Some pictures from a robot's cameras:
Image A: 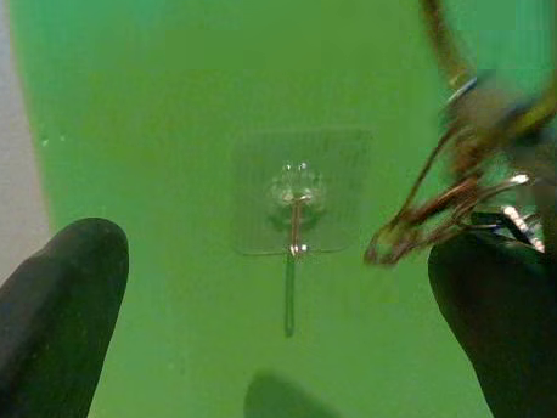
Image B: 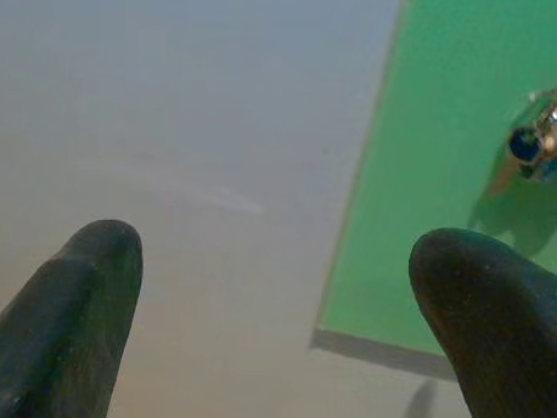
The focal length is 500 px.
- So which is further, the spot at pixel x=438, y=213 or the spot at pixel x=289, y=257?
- I'd go with the spot at pixel x=289, y=257.
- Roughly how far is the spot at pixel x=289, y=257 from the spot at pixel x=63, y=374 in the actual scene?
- They're about 30.3 cm apart.
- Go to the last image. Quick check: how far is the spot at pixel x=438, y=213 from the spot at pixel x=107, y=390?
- 26.0 cm or so.
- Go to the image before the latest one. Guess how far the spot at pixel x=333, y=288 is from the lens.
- About 23.5 cm from the camera.
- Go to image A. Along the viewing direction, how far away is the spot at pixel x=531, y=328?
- It's about 7.5 cm away.
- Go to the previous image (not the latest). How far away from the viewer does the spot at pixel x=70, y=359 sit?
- The camera is 6.9 cm from the spot at pixel x=70, y=359.
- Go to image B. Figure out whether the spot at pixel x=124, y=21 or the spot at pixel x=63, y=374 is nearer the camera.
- The spot at pixel x=63, y=374.
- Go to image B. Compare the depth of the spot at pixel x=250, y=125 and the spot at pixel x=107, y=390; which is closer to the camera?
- Closer: the spot at pixel x=107, y=390
